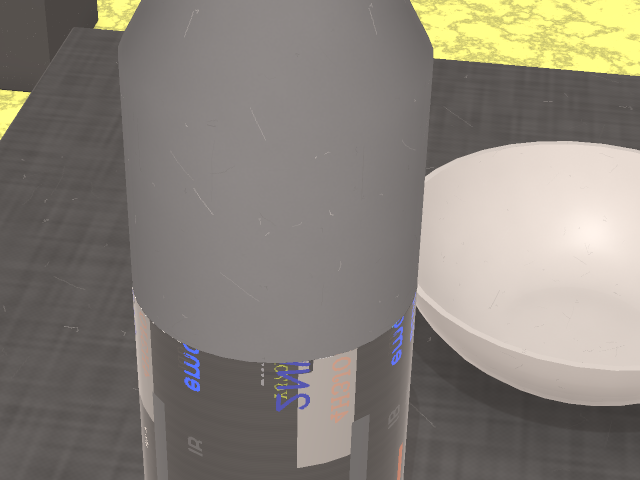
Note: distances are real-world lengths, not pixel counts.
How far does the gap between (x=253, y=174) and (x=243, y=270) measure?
31mm

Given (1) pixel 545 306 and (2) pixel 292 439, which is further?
(1) pixel 545 306

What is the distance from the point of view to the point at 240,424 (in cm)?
43.1

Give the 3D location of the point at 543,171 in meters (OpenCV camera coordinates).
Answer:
(0.110, -0.034, 0.721)

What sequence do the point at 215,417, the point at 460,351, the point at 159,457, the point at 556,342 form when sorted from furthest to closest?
the point at 556,342
the point at 460,351
the point at 159,457
the point at 215,417

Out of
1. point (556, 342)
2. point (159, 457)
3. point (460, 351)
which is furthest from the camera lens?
point (556, 342)

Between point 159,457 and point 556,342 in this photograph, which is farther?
point 556,342

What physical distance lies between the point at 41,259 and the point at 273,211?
0.358 metres

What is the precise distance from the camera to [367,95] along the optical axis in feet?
1.243

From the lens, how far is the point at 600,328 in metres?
0.680

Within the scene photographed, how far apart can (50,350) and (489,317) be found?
203 millimetres

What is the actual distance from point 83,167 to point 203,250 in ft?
1.340

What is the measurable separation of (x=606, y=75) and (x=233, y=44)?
561 millimetres

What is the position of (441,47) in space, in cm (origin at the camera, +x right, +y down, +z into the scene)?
(19.9, -31.6, 240.1)

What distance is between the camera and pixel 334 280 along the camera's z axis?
15.92 inches

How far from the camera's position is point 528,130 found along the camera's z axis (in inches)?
32.96

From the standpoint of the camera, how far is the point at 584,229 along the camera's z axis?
721 mm

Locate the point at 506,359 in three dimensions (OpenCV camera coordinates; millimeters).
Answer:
(75, 48, 591)

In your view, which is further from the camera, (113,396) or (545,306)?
(545,306)

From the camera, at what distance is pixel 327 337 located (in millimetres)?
415

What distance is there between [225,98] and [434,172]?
330mm

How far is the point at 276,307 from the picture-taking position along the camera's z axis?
0.405m

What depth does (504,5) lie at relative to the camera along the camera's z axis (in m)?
2.538
